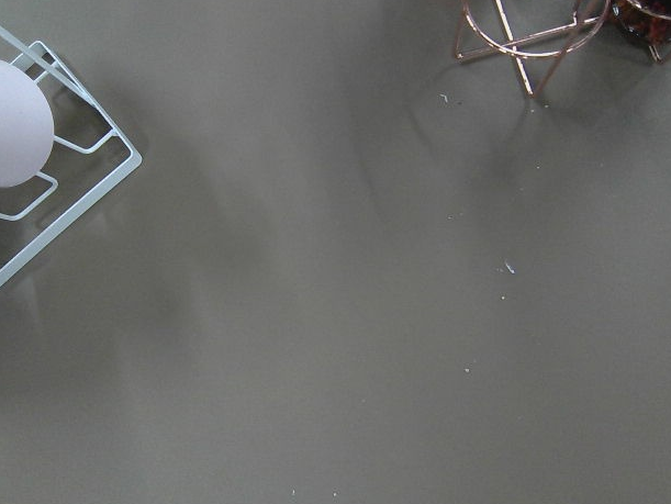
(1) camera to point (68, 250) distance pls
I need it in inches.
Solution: approx. 14.7 in
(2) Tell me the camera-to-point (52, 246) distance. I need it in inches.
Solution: approx. 14.8 in
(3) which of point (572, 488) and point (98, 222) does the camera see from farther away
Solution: point (98, 222)
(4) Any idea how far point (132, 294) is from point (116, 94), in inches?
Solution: approx. 6.1 in
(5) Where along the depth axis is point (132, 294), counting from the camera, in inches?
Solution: approx. 14.3 in
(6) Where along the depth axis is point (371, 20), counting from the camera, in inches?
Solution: approx. 14.9 in
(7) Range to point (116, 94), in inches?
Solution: approx. 15.4 in
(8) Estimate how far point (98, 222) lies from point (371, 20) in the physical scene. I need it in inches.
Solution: approx. 9.9 in
